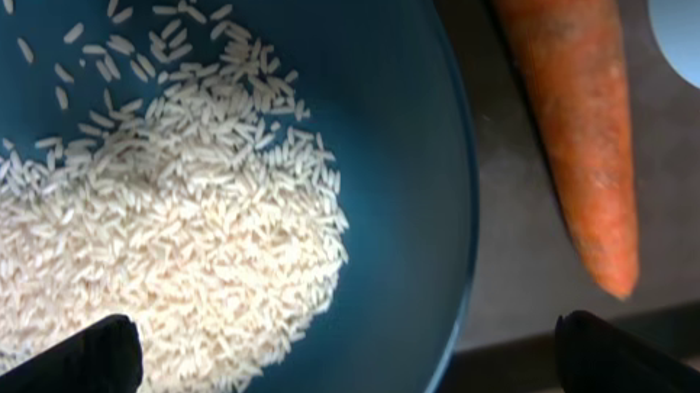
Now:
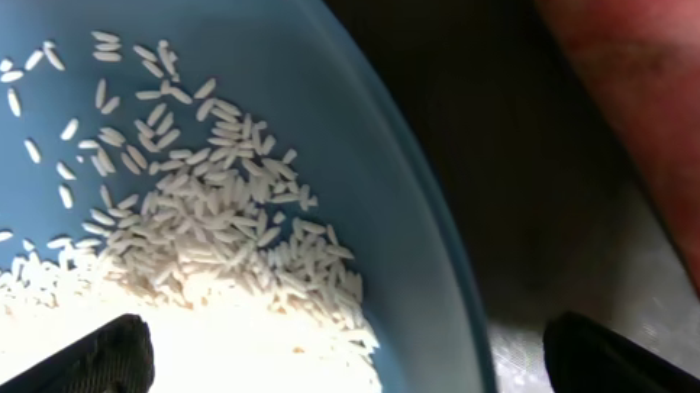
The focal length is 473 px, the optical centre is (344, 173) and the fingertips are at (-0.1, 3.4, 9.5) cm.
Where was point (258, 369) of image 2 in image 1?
[248, 249]
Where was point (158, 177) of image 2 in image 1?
[166, 85]
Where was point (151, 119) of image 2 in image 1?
[165, 33]
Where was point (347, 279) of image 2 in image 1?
[327, 176]
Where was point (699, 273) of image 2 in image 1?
[559, 168]
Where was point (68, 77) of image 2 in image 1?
out of view
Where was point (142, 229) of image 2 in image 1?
[146, 131]
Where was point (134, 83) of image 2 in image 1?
out of view
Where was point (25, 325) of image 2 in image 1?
[0, 222]
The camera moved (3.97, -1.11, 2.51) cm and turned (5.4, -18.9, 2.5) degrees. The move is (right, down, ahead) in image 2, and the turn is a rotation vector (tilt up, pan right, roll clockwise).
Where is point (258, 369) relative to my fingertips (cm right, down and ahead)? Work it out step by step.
Same point in image 1: (248, 249)
Lens distortion: small
Corrected for the turn = (248, 249) rotated by (-5.4, 18.9, -2.5) degrees = (410, 296)
Parallax in x = 410 - 258 = 152 px
Pixels from centre = 410 - 344 = 66 px
Depth = (focal length * move right - pixels from centre * move ahead) / parallax = (473 * 3.97 - 66 * 2.51) / 152 = (1877.81 - 165.66) / 152 = 1712.15 / 152 = 11.3 cm
Right of the camera = (x - centre x) * depth / focal length = (258 - 344) * 11.3 / 473 = -2.1 cm
Down from the camera = (y - centre y) * depth / focal length = (369 - 173) * 11.3 / 473 = 4.7 cm
From the fingertips = (right, down, depth) - fingertips = (-2.1, 4.7, 11.3) - (-0.1, 3.4, 9.5) = (-2.0, 1.3, 1.8) cm
Between the fingers? no
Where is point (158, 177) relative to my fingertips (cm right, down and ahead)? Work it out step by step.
Same point in image 1: (166, 85)
Lens distortion: small
Corrected for the turn = (166, 85) rotated by (-5.4, 18.9, -2.5) degrees = (329, 139)
Parallax in x = 329 - 158 = 171 px
Pixels from centre = 329 - 344 = -15 px
Depth = (focal length * move right - pixels from centre * move ahead) / parallax = (473 * 3.97 - (-15) * 2.51) / 171 = (1877.81 - (-37.65)) / 171 = 1915.46 / 171 = 11.2 cm
Right of the camera = (x - centre x) * depth / focal length = (158 - 344) * 11.2 / 473 = -4.4 cm
Down from the camera = (y - centre y) * depth / focal length = (177 - 173) * 11.2 / 473 = 0.1 cm
From the fingertips = (right, down, depth) - fingertips = (-4.4, 0.1, 11.2) - (-0.1, 3.4, 9.5) = (-4.3, -3.3, 1.7) cm
Between the fingers? no
